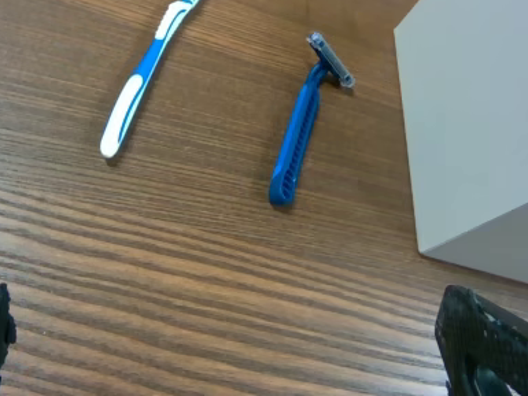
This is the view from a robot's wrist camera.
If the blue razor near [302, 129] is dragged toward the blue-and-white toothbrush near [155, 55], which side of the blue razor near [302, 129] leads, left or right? Left
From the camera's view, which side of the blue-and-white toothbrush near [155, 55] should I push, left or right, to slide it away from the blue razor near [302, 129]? Right
